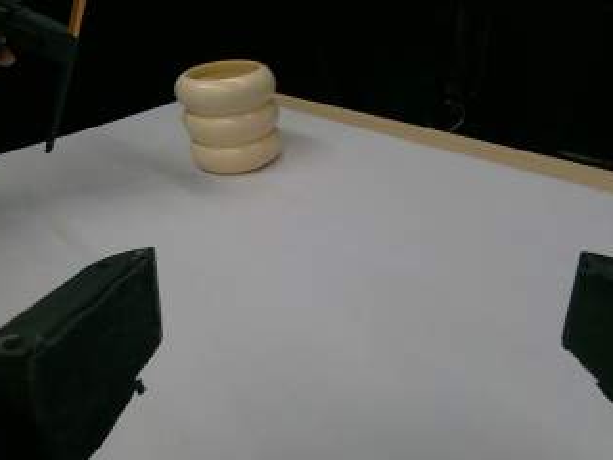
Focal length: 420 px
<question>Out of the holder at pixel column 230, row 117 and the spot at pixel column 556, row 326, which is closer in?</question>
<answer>Of the holder at pixel column 230, row 117 and the spot at pixel column 556, row 326, nearest the camera position is the spot at pixel column 556, row 326.</answer>
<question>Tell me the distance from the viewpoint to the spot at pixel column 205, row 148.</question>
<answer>The spot at pixel column 205, row 148 lies at roughly 44.2 cm from the camera.</answer>
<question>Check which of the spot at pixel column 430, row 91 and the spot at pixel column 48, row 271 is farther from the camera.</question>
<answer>Of the spot at pixel column 430, row 91 and the spot at pixel column 48, row 271, the one sitting further away is the spot at pixel column 430, row 91.</answer>
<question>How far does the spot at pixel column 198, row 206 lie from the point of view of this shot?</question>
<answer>The spot at pixel column 198, row 206 appears at a camera distance of 40.6 cm.</answer>
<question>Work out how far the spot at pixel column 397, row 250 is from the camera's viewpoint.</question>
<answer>Looking through the camera, the spot at pixel column 397, row 250 is about 32.7 cm away.</answer>
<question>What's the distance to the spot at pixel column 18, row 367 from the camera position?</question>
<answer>The scene depth at the spot at pixel column 18, row 367 is 5.7 cm.</answer>
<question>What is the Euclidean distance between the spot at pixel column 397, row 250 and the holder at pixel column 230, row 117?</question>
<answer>Going straight from the spot at pixel column 397, row 250 to the holder at pixel column 230, row 117 covers 21.5 cm.</answer>
